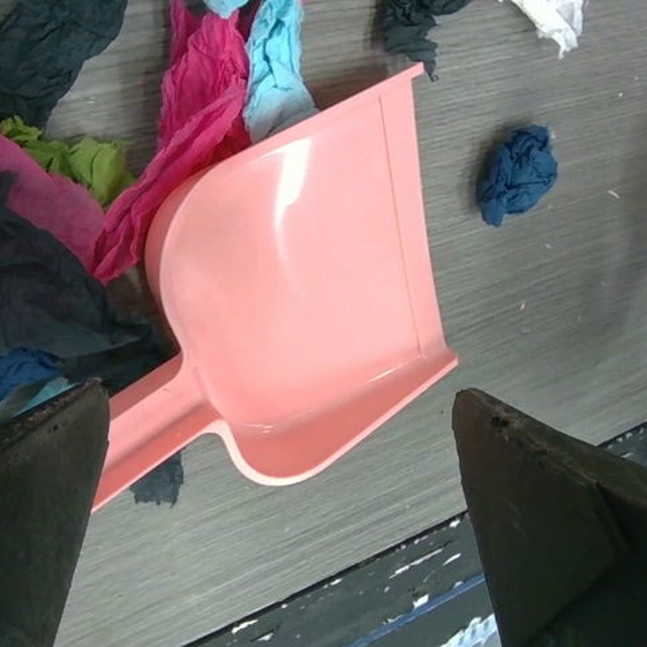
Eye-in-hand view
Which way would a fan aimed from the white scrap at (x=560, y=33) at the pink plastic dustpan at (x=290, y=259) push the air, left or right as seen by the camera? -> left
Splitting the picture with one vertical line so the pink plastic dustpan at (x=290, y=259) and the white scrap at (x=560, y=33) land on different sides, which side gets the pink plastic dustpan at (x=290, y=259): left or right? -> left
